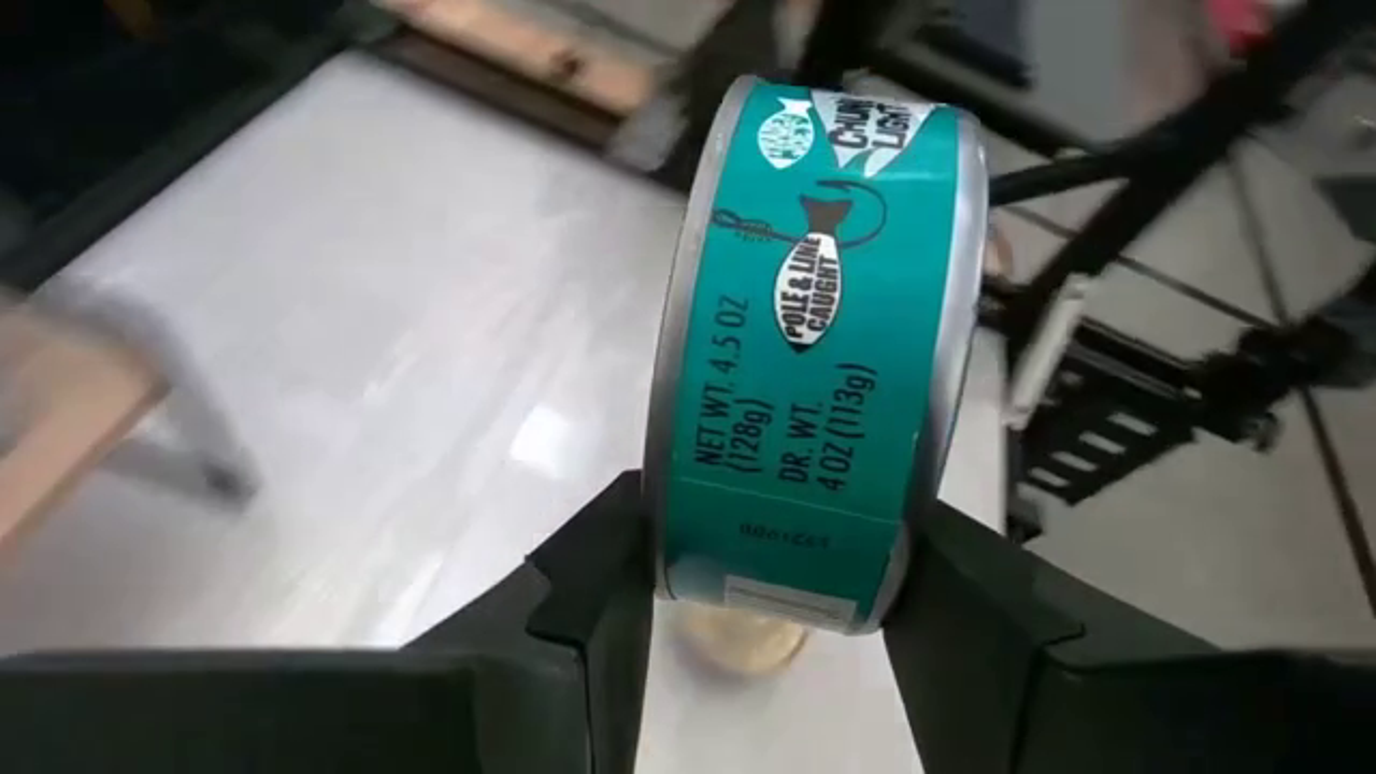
[request] narrower than 2 cm, the teal-labelled tin?
[reply] No
[request] length the teal-labelled tin please
Use cm. Use a full sentence.
[reply] The length of the teal-labelled tin is about 6.6 cm.
[request] Estimate the distance between the camera and the teal-labelled tin. Use cm. Use a full sentence.
[reply] Measured from the camera, the teal-labelled tin is 7.7 cm away.
